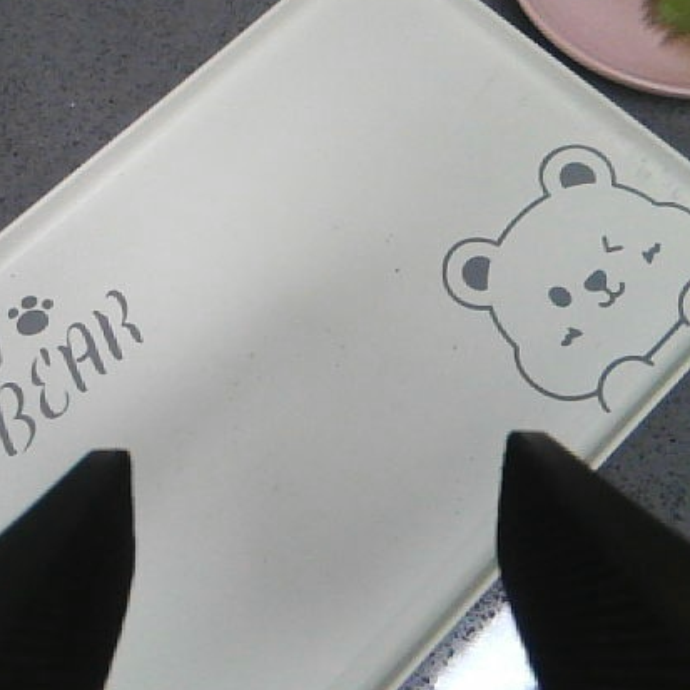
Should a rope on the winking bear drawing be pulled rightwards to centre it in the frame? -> no
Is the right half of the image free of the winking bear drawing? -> no
